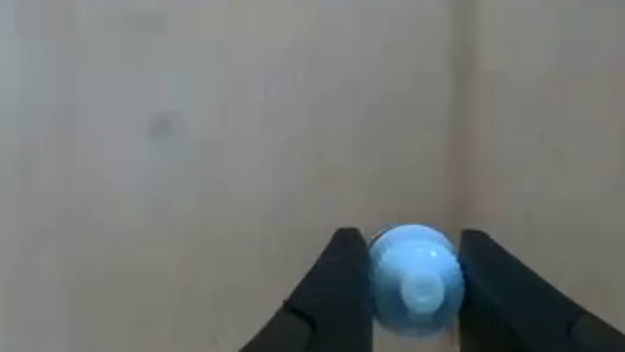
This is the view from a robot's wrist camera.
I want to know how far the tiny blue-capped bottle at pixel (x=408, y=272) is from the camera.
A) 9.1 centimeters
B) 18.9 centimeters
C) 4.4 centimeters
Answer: A
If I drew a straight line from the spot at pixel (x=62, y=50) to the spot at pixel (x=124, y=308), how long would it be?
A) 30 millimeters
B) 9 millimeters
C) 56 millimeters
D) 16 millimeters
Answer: C
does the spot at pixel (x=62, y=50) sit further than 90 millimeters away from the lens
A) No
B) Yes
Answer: B
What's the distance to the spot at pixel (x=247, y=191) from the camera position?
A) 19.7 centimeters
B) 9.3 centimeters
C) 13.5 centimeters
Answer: C
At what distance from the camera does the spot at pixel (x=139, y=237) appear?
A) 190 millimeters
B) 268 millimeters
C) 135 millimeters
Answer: C
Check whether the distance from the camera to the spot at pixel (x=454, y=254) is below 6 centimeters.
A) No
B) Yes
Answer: A
